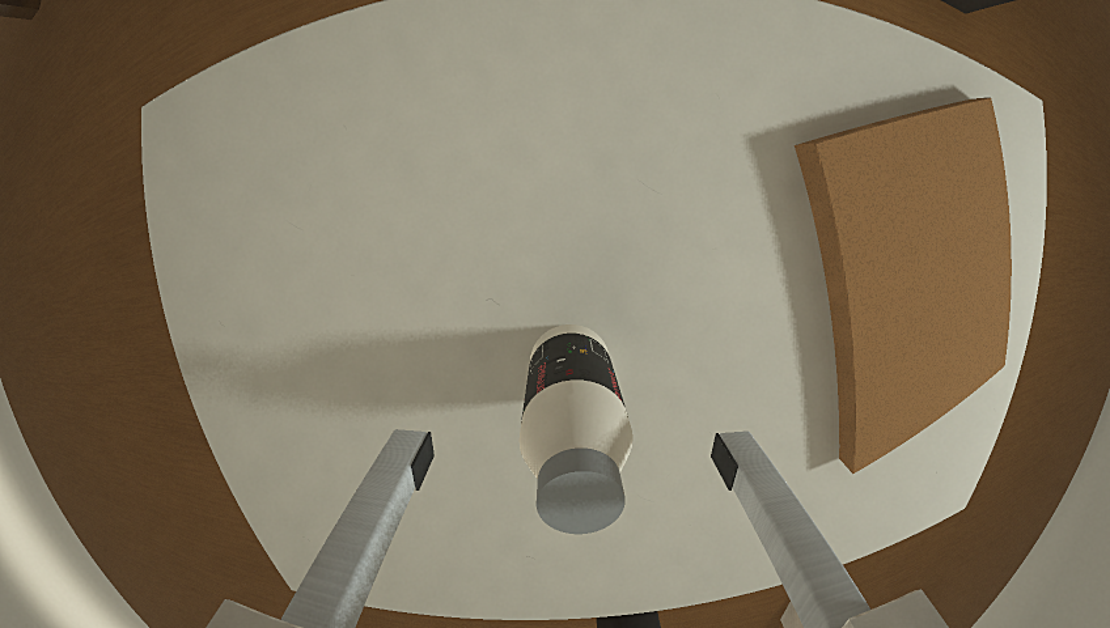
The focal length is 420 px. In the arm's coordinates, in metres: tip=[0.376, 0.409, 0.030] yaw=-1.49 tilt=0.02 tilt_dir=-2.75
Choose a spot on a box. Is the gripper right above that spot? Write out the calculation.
Box: pixel (911, 267)
Where the gripper would land: (571, 406)
Error right in the picture ~ 0.228 m
Error up in the picture ~ 0.062 m
Picture right, in the arm's axes = (cos(yaw), sin(yaw)) = (cos(-1.49), sin(-1.49)) = (0.081, -0.997)
Picture up, in the arm's axes = (-sin(yaw), cos(yaw)) = (0.997, 0.081)
Move = error right * picture right + error up * picture up = 0.228 * (0.081, -0.997) + 0.062 * (0.997, 0.081) = (0.080, -0.222) m
New position = tip + move = (0.376, 0.409) + (0.080, -0.222) = (0.456, 0.187) m
Distance to move = sqrt(0.080**2 + (-0.222)**2) = 0.236 m
Lined up (within 0.02 m)? 0.236 >= 0.02, so no
